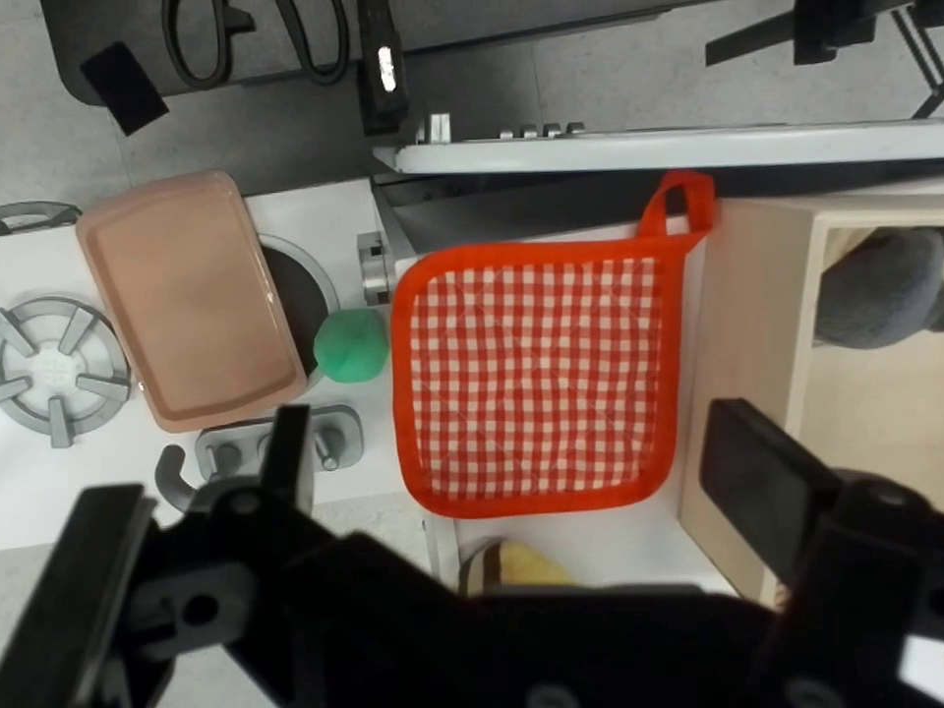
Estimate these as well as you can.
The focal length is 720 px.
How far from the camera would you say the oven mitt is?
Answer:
Around 27.4 centimetres
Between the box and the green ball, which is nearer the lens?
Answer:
The box
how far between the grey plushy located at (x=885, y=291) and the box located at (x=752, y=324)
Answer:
Around 3.6 centimetres
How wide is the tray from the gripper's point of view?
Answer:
Around 14.8 centimetres
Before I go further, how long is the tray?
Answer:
Around 22.4 centimetres
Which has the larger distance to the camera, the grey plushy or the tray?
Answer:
The tray
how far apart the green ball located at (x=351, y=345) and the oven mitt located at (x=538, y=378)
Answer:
Around 34.3 centimetres
